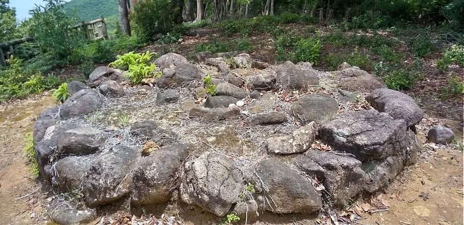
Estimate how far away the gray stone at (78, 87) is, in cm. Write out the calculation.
Edge pixels: (68, 92), (87, 85)
True size ~ 30.3 cm
Apparent size = sqrt((87 - 68)**2 + (92 - 85)**2) = 20 px
Focal length ~ 290 px
Distance from the camera = focal length * true size / apparent size = 290 * 30.3 / 20 = 439.4 cm
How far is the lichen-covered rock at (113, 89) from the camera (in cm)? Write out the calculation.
Edge pixels: (98, 87), (124, 93)
True size ~ 39.2 cm
Apparent size = sqrt((124 - 98)**2 + (93 - 87)**2) = 27 px
Distance from the camera = focal length * true size / apparent size = 290 * 39.2 / 27 = 421.0 cm
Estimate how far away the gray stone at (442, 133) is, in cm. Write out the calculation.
Edge pixels: (427, 134), (454, 136)
True size ~ 32.8 cm
Apparent size = sqrt((454 - 427)**2 + (136 - 134)**2) = 27 px
Distance from the camera = focal length * true size / apparent size = 290 * 32.8 / 27 = 352.3 cm
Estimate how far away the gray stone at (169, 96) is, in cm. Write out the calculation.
Edge pixels: (156, 98), (179, 94)
True size ~ 32.5 cm
Apparent size = sqrt((179 - 156)**2 + (98 - 94)**2) = 23 px
Distance from the camera = focal length * true size / apparent size = 290 * 32.5 / 23 = 409.8 cm
